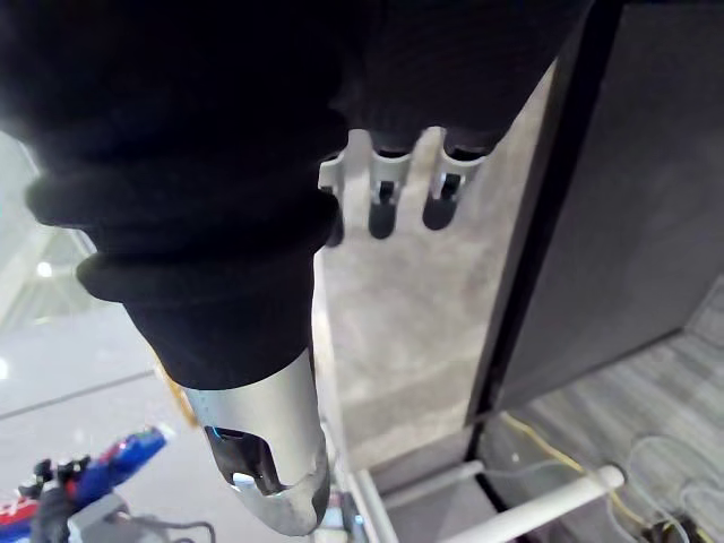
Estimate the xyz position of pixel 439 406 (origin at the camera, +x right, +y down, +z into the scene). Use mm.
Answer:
(85, 121, 342)

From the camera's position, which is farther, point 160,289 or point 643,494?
point 643,494

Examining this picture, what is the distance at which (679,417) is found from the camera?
2.431ft

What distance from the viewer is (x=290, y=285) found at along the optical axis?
0.063 metres

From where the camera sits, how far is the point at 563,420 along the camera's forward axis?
1063mm

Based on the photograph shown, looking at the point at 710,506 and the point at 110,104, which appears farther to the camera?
the point at 710,506

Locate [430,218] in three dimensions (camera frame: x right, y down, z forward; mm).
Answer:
(38, -34, 171)

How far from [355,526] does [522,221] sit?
0.924 meters

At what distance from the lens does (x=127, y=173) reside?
0.045 meters

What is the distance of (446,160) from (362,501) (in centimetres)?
100.8

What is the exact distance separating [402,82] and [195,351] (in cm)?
6.4

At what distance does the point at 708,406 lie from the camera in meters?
0.678

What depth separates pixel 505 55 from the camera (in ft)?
0.208

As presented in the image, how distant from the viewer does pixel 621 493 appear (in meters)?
0.933

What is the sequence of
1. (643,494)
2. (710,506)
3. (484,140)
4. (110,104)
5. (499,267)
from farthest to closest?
1. (643,494)
2. (710,506)
3. (499,267)
4. (484,140)
5. (110,104)

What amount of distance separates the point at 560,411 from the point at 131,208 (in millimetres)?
1287

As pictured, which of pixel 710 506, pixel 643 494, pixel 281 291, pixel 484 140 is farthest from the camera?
pixel 643 494

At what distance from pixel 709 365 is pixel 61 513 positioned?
1031 mm

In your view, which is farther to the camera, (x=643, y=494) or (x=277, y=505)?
(x=643, y=494)

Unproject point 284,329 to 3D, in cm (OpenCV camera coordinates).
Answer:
(-1.4, 0.9, 6.7)

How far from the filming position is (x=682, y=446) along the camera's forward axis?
2.456ft

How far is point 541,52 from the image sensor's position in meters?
0.064

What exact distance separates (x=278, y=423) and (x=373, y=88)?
71mm
